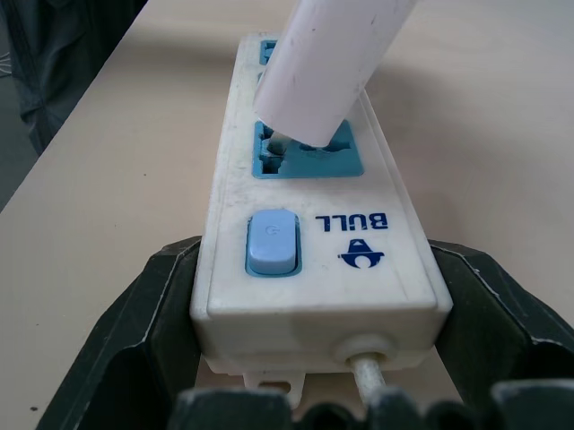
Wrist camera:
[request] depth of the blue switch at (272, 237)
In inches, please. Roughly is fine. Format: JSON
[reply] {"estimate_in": 3}
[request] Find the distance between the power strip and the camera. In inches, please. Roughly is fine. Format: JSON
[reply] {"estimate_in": 3}
